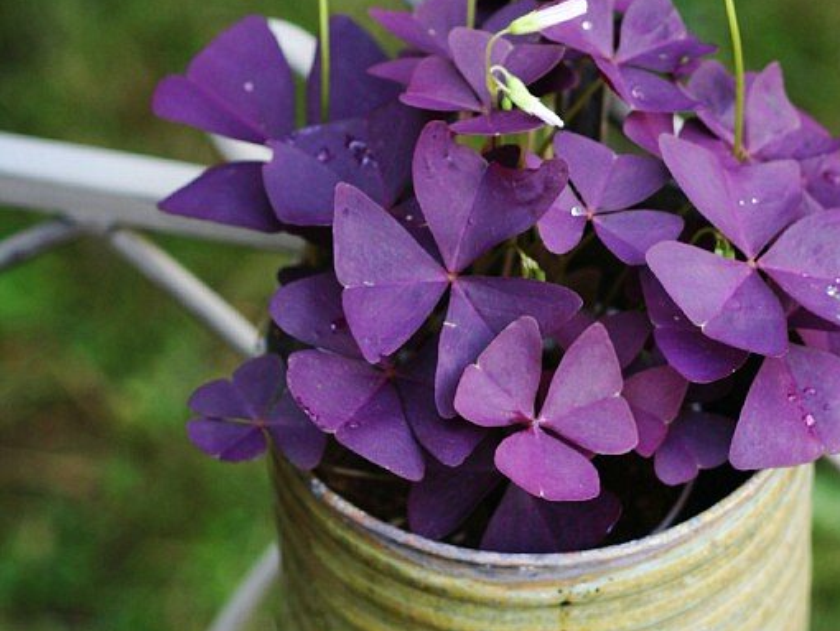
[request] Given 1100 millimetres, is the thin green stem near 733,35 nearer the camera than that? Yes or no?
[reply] Yes
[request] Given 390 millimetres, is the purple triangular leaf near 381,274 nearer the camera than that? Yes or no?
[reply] No
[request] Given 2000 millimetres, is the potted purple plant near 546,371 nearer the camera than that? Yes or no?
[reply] Yes
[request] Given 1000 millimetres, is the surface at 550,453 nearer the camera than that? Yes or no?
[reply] Yes
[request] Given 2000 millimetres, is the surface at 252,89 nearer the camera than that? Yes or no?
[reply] Yes
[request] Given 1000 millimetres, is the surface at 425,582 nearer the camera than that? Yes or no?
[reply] Yes
